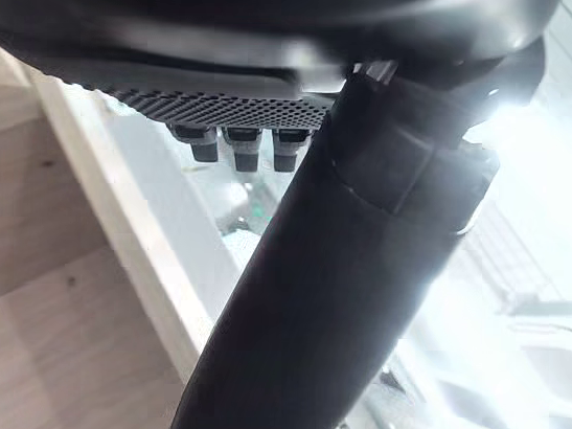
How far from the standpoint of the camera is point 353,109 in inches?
2.08

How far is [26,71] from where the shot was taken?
0.23m

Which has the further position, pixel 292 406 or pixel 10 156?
pixel 10 156

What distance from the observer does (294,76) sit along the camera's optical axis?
56 mm

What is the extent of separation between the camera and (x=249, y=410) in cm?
6.6

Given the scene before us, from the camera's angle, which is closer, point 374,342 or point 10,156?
point 374,342

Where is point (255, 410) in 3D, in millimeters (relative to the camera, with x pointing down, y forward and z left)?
(41, 65, 6)

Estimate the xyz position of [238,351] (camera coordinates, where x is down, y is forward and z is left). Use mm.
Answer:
(29, 67, 10)

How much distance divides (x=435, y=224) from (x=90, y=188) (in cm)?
24.8

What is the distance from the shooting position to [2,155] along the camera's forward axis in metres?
0.27

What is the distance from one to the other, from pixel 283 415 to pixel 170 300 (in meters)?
0.17

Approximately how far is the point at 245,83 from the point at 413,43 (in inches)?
1.15

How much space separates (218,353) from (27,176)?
32.7cm

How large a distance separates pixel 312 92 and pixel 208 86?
0.02 meters

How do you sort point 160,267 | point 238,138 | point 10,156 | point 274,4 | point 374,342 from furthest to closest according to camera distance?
1. point 10,156
2. point 160,267
3. point 238,138
4. point 374,342
5. point 274,4

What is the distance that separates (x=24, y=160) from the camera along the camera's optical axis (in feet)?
0.92

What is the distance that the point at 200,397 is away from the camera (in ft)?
0.24

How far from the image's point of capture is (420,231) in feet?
0.17

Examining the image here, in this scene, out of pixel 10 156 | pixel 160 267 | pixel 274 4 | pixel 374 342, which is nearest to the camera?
pixel 274 4

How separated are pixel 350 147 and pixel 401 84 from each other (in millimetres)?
12

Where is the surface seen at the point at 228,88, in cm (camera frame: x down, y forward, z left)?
(-2.4, 6.0, 1.1)

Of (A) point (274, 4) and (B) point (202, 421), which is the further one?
(B) point (202, 421)

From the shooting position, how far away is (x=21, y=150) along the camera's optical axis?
270 mm
